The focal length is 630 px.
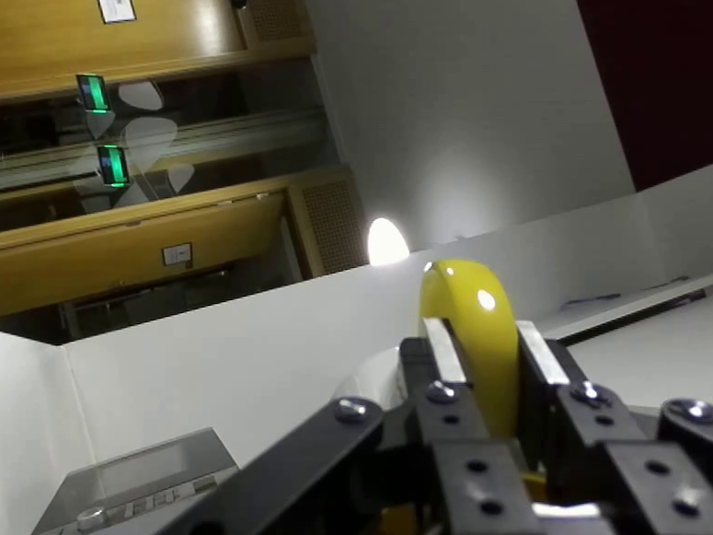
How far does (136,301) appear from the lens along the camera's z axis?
5.398 metres

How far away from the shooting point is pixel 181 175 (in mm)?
4357

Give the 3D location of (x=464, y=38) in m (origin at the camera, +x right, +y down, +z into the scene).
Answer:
(0.488, -1.037, 2.885)

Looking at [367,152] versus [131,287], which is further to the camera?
[131,287]

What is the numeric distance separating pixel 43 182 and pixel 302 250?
67.39 inches

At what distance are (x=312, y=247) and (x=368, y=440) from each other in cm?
422.4

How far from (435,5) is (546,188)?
1.139 m

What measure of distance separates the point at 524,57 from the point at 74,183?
116.62 inches

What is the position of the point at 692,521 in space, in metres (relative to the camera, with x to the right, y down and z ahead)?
(0.044, 0.033, 0.082)

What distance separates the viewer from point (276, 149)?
463.9cm

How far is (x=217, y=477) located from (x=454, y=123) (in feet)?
8.625

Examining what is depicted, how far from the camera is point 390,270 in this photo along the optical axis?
1718 mm

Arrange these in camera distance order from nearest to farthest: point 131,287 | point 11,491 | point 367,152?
point 11,491
point 367,152
point 131,287

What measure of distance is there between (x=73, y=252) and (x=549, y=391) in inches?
178.80

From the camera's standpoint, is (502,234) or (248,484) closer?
(248,484)

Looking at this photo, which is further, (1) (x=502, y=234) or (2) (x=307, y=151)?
(2) (x=307, y=151)

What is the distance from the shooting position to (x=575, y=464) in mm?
112

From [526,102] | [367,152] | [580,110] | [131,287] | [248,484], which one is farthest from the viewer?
[131,287]

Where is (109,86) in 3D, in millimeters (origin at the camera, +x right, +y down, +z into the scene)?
(-1616, -1182, 4144)

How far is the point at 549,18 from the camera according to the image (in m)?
2.355

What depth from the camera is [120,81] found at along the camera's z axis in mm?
4172

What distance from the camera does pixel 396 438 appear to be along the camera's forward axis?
11.5 cm

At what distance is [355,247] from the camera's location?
14.451 feet
